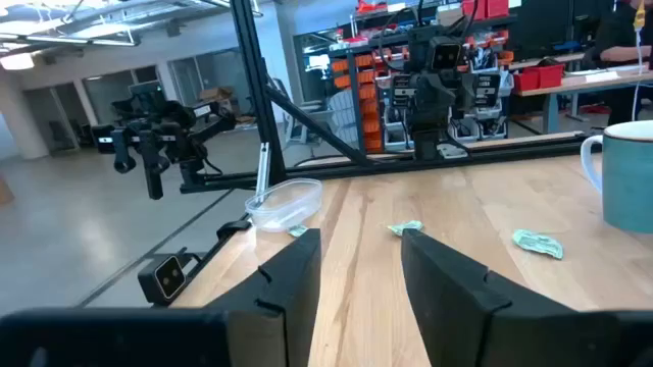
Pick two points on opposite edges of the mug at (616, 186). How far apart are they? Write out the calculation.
Actual size ≈ 12.7 cm
Opposite edges: (616, 124), (616, 226)
Size in the image = 226 − 124 = 102 px
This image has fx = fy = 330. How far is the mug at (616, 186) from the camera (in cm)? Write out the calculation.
Distance from the camera = focal length × actual size ÷ size in the image = 330 × 12.7 ÷ 102 = 41.1 cm
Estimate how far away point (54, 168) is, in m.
5.45
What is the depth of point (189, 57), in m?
5.04
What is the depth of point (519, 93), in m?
2.06
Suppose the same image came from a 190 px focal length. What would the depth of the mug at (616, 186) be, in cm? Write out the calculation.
Distance from the camera = focal length × actual size ÷ size in the image = 190 × 12.7 ÷ 102 = 23.7 cm
